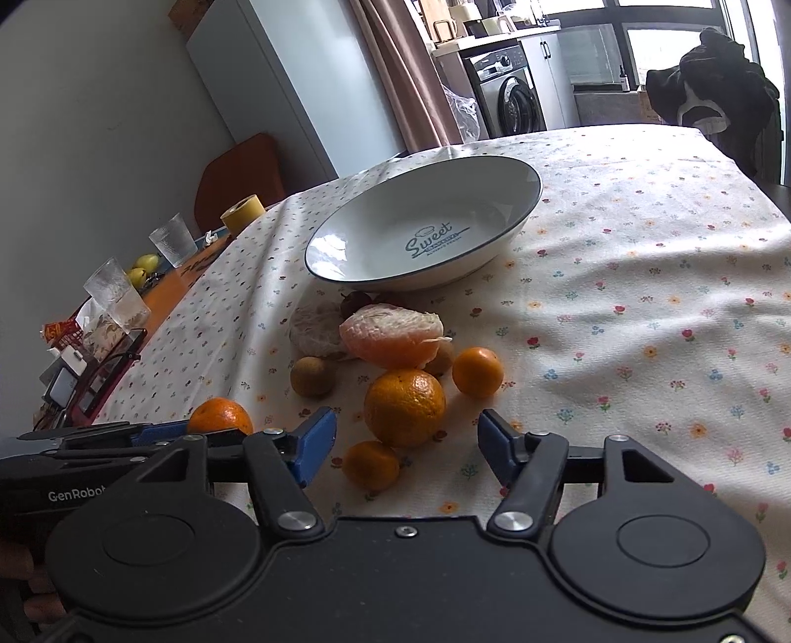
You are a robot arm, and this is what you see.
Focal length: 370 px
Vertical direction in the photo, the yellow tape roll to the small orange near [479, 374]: down.
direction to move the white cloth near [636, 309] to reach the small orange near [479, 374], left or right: left
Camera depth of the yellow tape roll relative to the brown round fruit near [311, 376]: farther.
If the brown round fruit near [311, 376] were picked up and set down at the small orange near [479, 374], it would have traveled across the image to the right.
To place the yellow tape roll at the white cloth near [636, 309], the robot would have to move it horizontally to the right in the image.
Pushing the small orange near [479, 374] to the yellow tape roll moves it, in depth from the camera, farther
